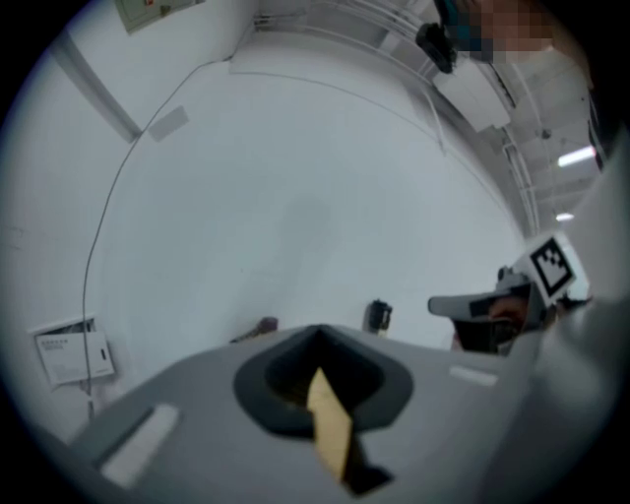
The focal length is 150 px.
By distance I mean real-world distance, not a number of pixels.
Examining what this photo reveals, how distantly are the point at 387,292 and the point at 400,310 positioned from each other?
127 millimetres

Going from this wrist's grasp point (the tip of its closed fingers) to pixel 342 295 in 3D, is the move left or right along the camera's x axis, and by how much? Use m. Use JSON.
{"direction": "right", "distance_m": 0.092}

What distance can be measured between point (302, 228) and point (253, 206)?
0.644ft

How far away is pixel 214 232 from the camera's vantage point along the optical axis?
45.6 cm

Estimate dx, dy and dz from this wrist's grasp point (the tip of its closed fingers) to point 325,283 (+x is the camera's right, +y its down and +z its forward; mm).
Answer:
(26, 61, 431)

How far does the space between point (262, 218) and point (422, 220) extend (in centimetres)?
79.4

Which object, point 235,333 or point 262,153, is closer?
point 235,333

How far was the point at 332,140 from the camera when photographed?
0.59 metres

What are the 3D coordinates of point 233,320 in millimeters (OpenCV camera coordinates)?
(-285, 238, 451)

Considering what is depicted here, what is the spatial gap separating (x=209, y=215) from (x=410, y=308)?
96.3 cm

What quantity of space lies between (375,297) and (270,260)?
1.479 ft

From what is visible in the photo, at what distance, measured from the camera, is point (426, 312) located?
669mm

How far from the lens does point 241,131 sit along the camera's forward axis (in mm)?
498

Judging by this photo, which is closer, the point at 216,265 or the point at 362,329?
the point at 216,265

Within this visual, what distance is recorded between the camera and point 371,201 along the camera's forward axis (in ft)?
2.02

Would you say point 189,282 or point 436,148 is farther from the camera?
point 436,148

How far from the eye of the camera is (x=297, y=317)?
50.7cm

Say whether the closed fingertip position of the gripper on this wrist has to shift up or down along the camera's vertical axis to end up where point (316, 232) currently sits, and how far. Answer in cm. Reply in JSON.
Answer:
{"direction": "up", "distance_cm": 12.5}

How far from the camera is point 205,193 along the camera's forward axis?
45.3 centimetres

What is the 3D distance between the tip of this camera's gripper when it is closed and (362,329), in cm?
56.0

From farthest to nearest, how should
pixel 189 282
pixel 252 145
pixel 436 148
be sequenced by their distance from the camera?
pixel 436 148 → pixel 252 145 → pixel 189 282

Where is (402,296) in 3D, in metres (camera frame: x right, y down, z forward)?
(0.404, 0.210, 0.626)

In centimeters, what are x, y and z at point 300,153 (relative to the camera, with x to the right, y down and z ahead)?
(-6.4, -41.6, 55.4)

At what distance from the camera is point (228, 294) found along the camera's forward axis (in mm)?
455

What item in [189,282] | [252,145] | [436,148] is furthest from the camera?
[436,148]

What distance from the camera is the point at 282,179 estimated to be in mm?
528

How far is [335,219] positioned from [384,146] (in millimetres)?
556
